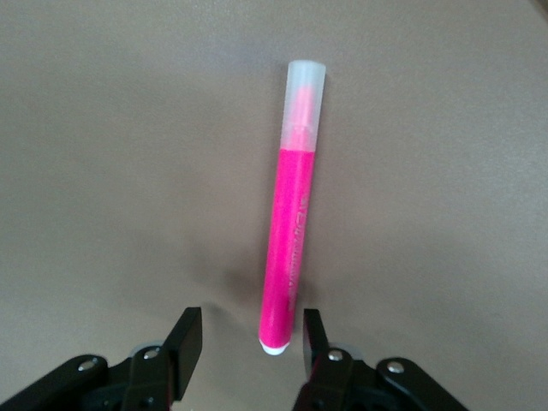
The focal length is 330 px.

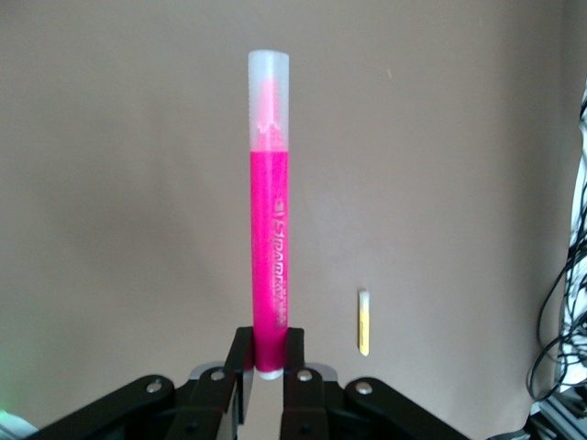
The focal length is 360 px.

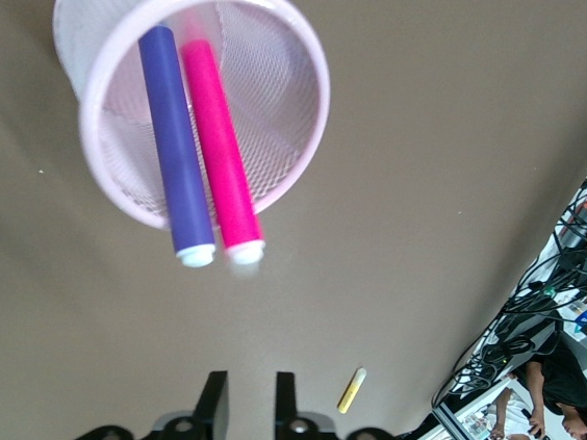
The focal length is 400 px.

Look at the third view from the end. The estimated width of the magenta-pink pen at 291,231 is 0.6 inches.
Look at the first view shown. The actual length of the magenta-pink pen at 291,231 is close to 5.2 inches.
